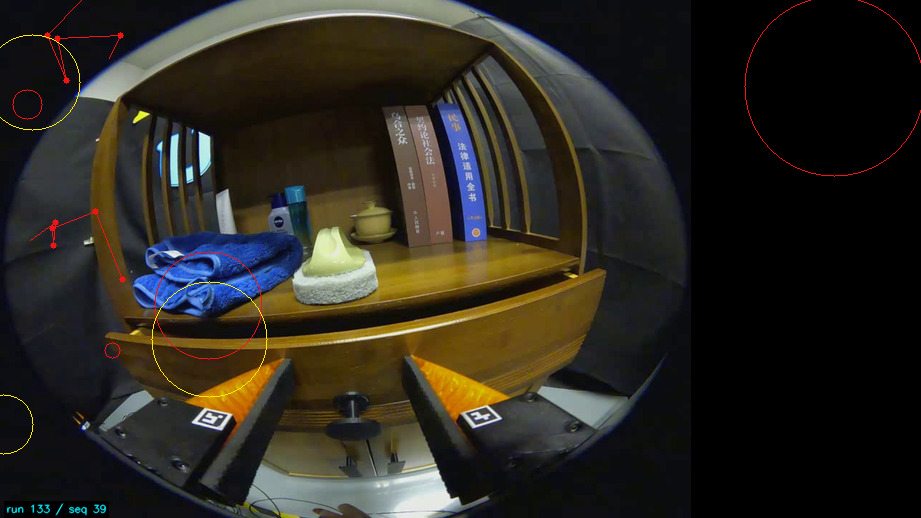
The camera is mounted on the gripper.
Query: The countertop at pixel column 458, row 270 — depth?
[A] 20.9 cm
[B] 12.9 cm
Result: [A] 20.9 cm
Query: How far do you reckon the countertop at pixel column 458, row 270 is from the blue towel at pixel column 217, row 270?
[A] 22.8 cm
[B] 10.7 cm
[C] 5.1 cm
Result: [A] 22.8 cm
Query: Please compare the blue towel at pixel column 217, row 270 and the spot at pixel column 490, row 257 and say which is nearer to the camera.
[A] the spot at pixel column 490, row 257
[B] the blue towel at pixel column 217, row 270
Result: [B] the blue towel at pixel column 217, row 270
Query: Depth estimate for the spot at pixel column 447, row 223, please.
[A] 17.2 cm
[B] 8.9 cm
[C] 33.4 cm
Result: [C] 33.4 cm
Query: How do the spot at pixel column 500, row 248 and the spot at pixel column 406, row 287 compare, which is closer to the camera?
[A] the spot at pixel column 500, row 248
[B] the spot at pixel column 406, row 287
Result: [B] the spot at pixel column 406, row 287
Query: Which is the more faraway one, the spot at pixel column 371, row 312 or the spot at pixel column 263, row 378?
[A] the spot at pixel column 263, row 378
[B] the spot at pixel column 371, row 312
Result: [B] the spot at pixel column 371, row 312
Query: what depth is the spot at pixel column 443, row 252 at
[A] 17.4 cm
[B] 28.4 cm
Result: [B] 28.4 cm
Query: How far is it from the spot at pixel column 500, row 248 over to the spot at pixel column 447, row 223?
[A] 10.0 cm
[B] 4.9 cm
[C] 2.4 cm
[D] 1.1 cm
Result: [A] 10.0 cm
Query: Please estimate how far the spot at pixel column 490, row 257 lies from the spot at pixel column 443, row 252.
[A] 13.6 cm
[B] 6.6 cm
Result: [B] 6.6 cm
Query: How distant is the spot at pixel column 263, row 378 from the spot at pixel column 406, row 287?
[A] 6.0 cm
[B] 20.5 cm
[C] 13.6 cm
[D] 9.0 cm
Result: [C] 13.6 cm
